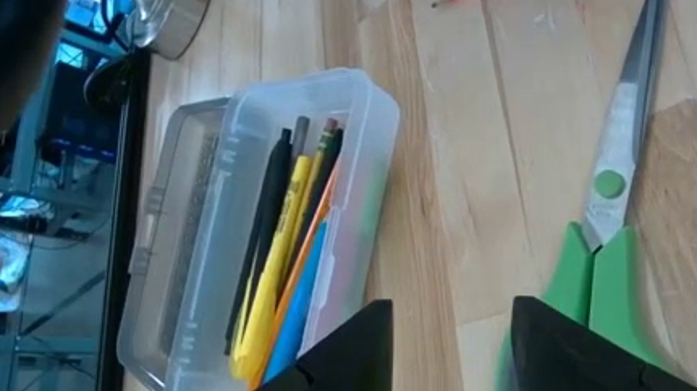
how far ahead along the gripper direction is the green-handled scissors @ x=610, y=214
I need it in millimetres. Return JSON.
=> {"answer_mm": 84}
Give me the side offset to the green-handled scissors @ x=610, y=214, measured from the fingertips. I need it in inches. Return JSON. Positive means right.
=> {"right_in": 2.5}
